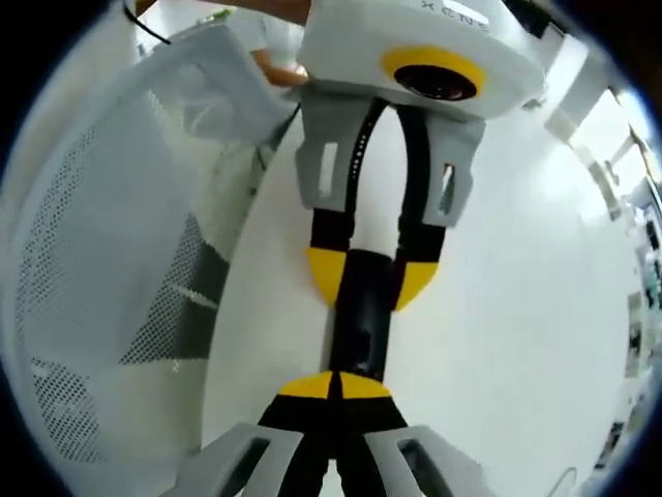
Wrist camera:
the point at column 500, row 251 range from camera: 0.18 m
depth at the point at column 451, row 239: 0.18 m
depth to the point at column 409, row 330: 0.15 m
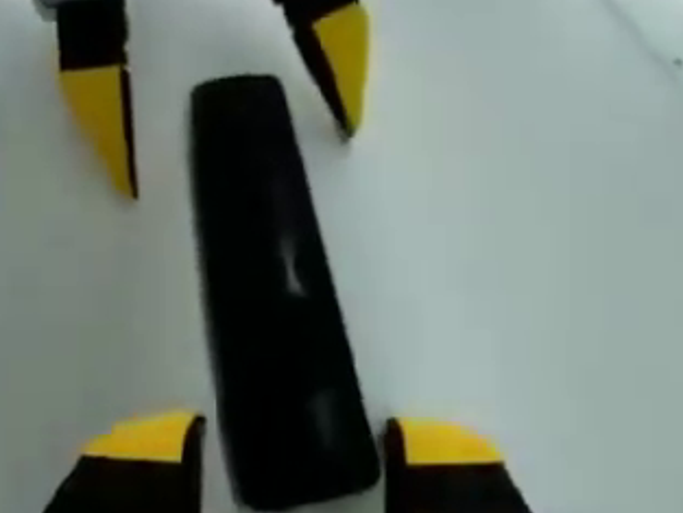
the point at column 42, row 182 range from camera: 0.16 m
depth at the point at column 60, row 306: 0.14 m
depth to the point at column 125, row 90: 0.13 m
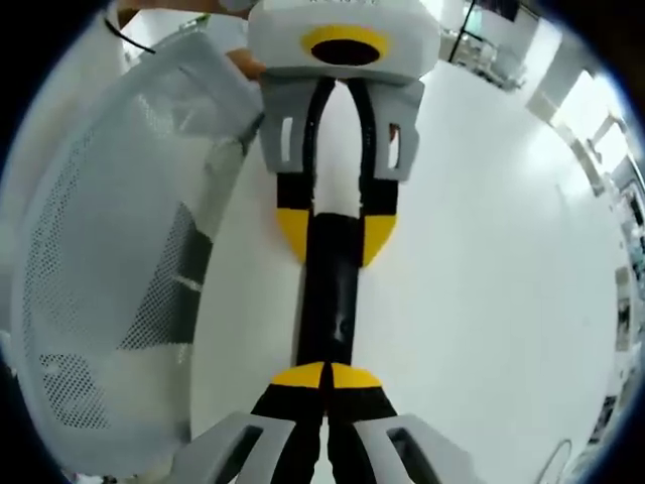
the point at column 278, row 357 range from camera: 0.15 m
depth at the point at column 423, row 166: 0.20 m
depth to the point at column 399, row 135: 0.10 m
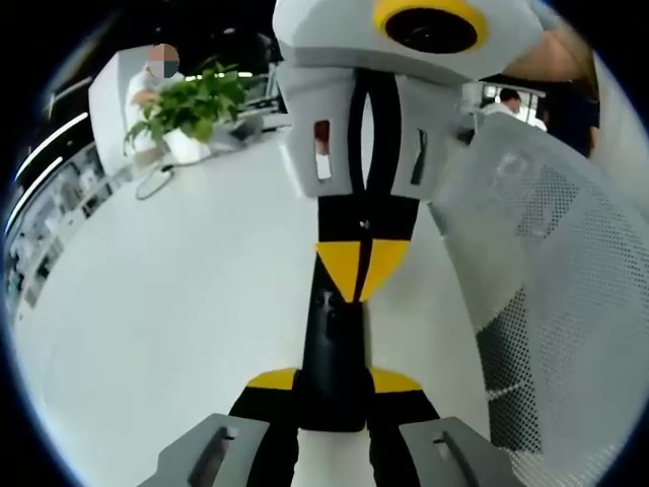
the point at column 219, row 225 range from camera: 0.24 m
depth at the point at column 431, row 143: 0.08 m
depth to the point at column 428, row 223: 0.23 m
